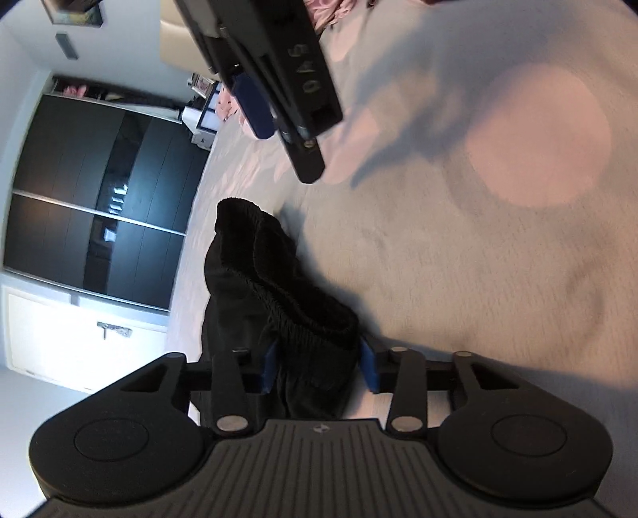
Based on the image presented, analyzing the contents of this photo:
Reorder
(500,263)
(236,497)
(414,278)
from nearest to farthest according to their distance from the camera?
1. (236,497)
2. (500,263)
3. (414,278)

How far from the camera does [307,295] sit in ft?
0.545

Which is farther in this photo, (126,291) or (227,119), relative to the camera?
(126,291)

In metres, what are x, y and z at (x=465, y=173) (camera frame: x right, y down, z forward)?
(0.057, -0.037, 0.103)

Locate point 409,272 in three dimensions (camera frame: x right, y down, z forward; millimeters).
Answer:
(37, 2, 121)

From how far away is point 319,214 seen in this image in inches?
7.82

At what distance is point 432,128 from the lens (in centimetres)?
12.1

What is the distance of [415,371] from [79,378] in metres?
3.171

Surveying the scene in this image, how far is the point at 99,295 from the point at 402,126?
277.5cm

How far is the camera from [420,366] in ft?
0.285

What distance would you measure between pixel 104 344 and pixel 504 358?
114.96 inches

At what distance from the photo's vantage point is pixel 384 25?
0.176m

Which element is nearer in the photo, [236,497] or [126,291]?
[236,497]

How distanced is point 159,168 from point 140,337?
4.850ft

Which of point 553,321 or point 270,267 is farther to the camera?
point 270,267

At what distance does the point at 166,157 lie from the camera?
2.143 m

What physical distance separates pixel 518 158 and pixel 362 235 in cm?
8.8

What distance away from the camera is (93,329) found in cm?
203.5

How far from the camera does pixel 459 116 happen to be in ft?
0.355

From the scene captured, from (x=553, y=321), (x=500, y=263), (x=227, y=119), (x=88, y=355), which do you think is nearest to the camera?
(x=553, y=321)

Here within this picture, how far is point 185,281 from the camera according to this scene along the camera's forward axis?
3.286ft

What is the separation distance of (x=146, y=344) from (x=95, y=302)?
23.84 inches

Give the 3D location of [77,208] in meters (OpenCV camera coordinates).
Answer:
(-2.049, -0.501, 1.851)
